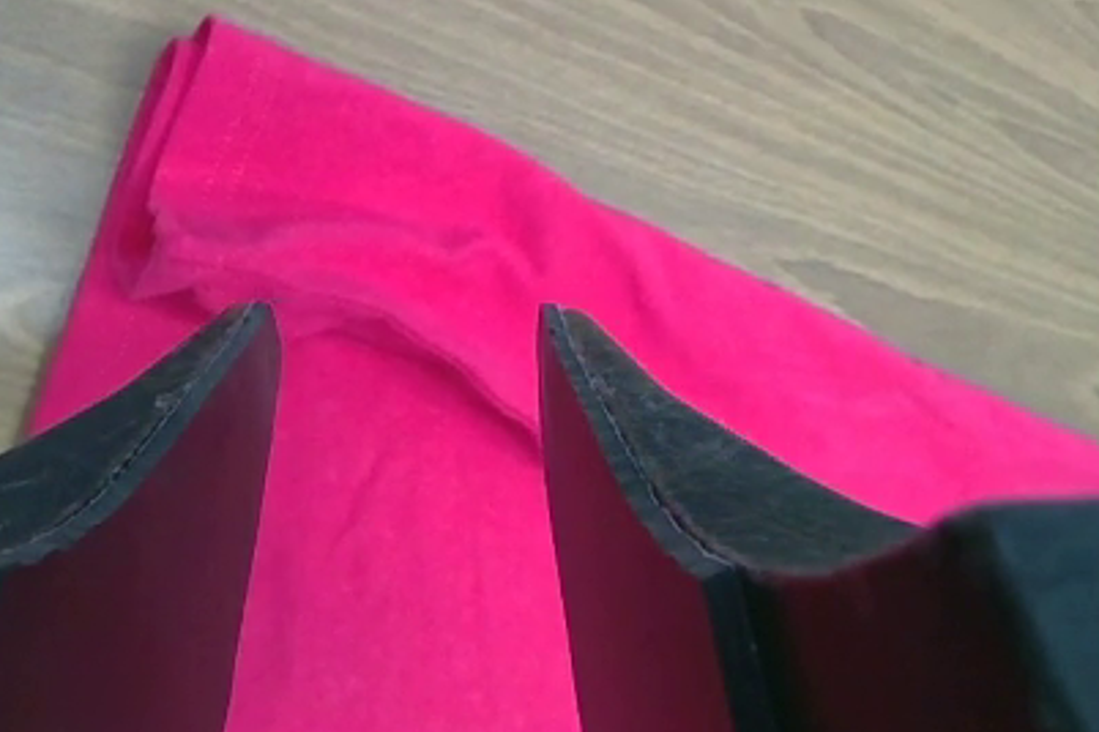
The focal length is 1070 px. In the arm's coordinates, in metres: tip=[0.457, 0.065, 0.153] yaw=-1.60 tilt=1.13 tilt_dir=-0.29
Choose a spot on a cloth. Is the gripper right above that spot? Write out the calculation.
Cloth: at (400, 714)
Spot straight below the gripper: (169, 362)
Gap right in the picture ≈ 0.066 m
Gap up in the picture ≈ -0.094 m
Picture right, in the arm's axes = (cos(yaw), sin(yaw)) = (cos(-1.60), sin(-1.60)) = (-0.029, -1.000)
Picture up, in the arm's axes = (-sin(yaw), cos(yaw)) = (1.000, -0.029)
Move = gap right * picture right + gap up * picture up = 0.066 * (-0.029, -1.000) + (-0.094) * (1.000, -0.029) = (-0.096, -0.063) m
Goal = tip + move = (0.457, 0.065) + (-0.096, -0.063) = (0.361, 0.002) m
Distance to move = sqrt((-0.096)^2 + (-0.063)^2) = 0.115 m
Lined up (within 0.02 m)? 0.115 >= 0.02, so no
